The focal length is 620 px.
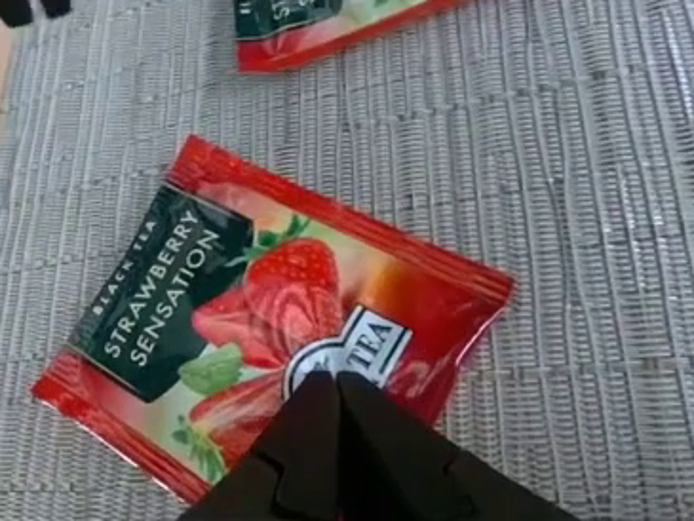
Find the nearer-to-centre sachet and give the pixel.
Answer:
(257,318)

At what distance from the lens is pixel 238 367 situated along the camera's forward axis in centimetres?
13.6

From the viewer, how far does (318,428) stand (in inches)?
3.14

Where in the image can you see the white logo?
[379,350]

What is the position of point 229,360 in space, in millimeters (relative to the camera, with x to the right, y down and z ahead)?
(-27, 23, 137)

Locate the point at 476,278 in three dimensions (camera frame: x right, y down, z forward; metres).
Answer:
(0.027, 0.004, 0.136)

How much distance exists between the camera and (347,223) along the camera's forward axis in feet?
0.471

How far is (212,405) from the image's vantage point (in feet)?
0.440

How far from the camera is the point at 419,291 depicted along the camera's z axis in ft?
0.441

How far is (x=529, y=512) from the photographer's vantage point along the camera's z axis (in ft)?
0.200

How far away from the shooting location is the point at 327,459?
7.1 cm

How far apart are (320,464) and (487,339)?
0.239 feet

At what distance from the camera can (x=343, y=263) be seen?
0.139 m
